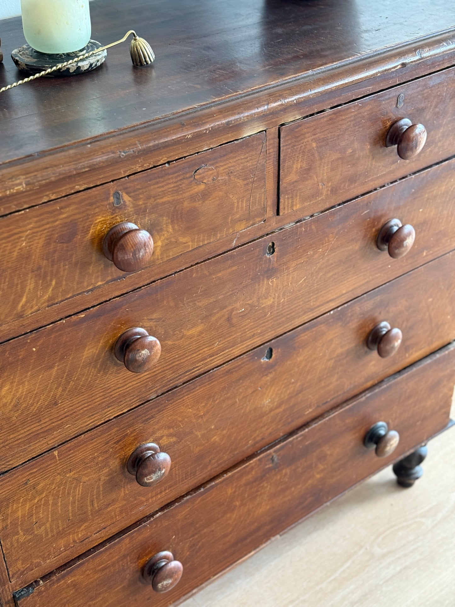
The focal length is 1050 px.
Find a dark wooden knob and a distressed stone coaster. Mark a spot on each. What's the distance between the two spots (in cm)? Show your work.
Dark wooden knob: pixel (128, 247), depth ≈ 113.0 cm
Distressed stone coaster: pixel (51, 60), depth ≈ 122.7 cm
Offset in the image plane ≈ 24.4 cm
Depth offset = 122.7 - 113.0 = 9.7 cm
Distance = sqrt(offset in the image plane^2 + depth offset^2) = sqrt(24.4^2 + 9.7^2) = 26.3 cm
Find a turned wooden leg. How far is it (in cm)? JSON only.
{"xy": [410, 467], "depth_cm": 184.8}
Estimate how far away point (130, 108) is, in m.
1.145
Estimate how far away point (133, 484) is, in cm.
134.4
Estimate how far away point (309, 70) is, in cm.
121.0
